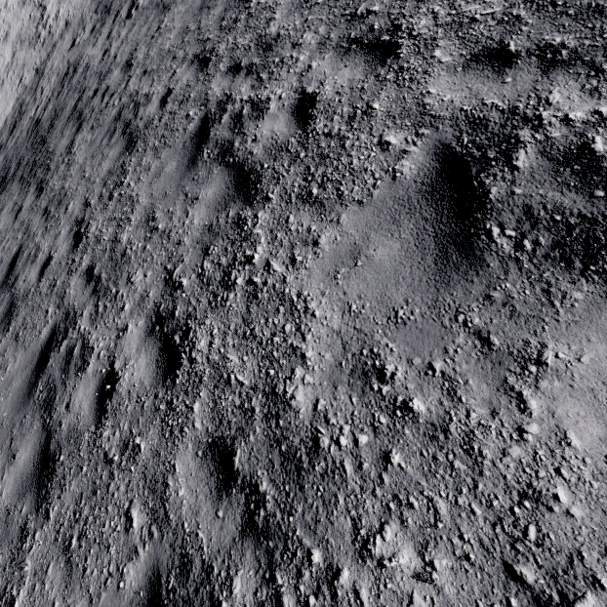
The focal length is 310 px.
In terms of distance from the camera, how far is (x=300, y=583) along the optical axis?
194 cm

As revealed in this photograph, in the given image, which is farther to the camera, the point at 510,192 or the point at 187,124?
the point at 187,124

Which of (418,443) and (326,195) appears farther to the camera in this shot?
(326,195)

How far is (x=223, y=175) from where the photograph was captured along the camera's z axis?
4.13 metres

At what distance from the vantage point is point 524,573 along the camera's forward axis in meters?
1.49

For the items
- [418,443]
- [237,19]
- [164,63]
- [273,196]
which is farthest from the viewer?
[164,63]

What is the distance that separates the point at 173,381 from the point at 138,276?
6.05ft

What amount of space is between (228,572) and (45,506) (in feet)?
8.59

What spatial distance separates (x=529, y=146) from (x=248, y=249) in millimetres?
2551

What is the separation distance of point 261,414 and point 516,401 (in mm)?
1753

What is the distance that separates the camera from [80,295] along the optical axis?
491 cm

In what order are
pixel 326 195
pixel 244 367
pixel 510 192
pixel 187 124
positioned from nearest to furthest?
pixel 510 192
pixel 244 367
pixel 326 195
pixel 187 124

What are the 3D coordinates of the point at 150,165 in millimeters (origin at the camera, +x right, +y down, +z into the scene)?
(-2654, -2403, 5433)

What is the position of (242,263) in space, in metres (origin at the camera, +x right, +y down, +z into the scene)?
(-0.64, -0.42, 3.31)

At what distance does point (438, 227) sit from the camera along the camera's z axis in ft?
7.72

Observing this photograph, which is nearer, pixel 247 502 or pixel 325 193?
pixel 247 502

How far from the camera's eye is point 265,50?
4878mm

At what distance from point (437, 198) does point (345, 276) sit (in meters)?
0.94

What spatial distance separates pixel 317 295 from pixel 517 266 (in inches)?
56.6

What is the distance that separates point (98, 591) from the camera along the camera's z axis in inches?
105

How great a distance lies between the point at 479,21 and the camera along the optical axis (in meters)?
2.92

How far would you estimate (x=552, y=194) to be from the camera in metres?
2.04

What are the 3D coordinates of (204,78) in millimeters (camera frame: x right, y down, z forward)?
(-1804, -4101, 5670)
